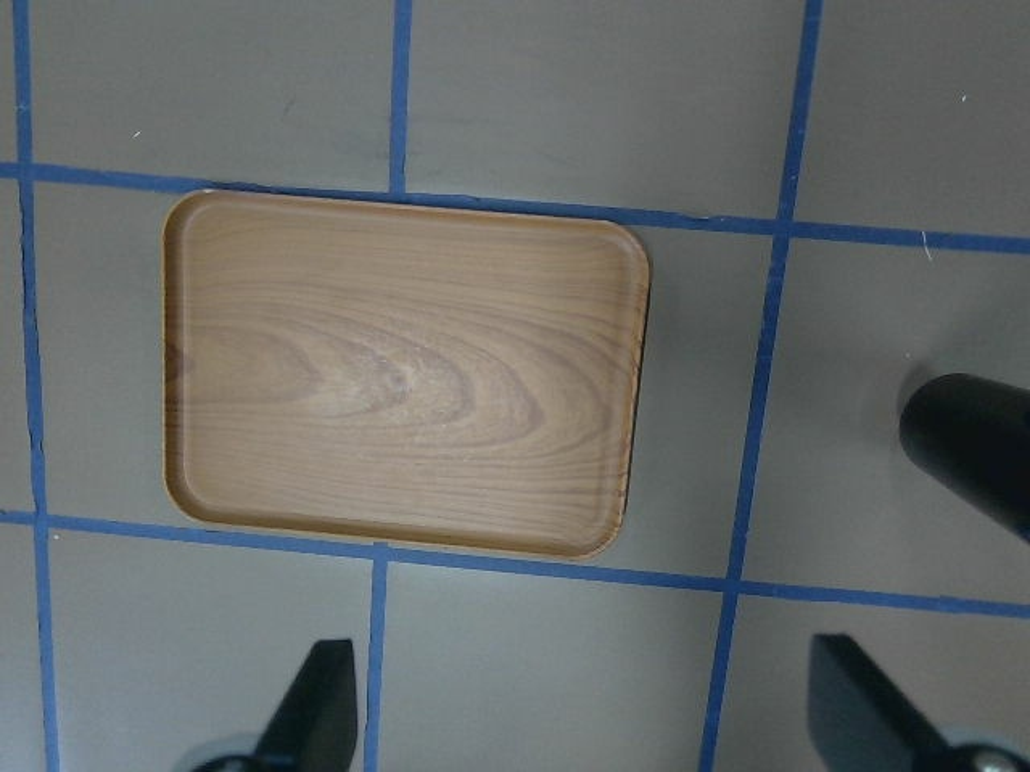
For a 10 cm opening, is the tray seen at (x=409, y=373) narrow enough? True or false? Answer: False
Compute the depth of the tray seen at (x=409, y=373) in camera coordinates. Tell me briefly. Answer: About 48.4 cm.
